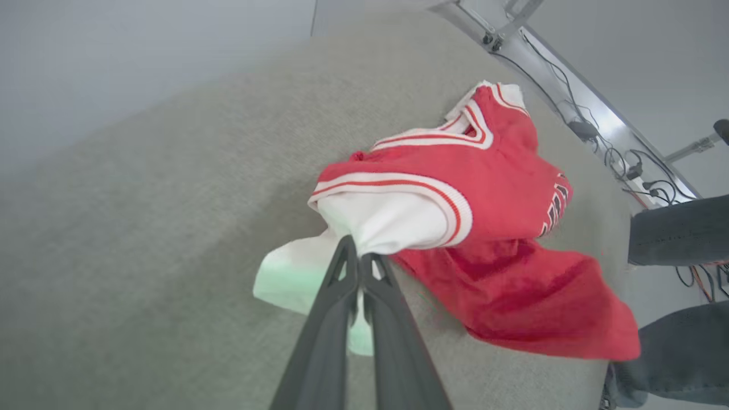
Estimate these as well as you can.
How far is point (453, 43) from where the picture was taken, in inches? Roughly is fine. Roughly 18 inches.
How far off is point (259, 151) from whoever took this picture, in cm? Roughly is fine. Approximately 25 centimeters.
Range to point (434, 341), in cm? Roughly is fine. 22 centimeters or so.
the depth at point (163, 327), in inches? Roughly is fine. About 7 inches from the camera.
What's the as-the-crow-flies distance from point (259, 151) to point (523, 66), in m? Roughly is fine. Best guess: 1.28 meters.
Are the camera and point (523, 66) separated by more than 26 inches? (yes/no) Yes
